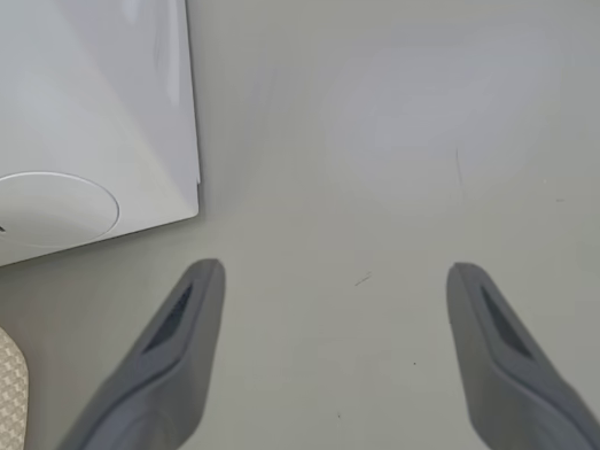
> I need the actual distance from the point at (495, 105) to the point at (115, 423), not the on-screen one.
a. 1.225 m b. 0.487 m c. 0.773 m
b. 0.487 m
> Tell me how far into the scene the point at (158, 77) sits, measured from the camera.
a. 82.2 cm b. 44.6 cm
b. 44.6 cm
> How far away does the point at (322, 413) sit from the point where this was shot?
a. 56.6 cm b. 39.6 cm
b. 39.6 cm
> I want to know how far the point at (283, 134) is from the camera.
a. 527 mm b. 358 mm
a. 527 mm
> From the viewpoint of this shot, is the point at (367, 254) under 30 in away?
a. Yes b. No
a. Yes
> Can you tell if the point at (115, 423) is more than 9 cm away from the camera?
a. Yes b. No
b. No
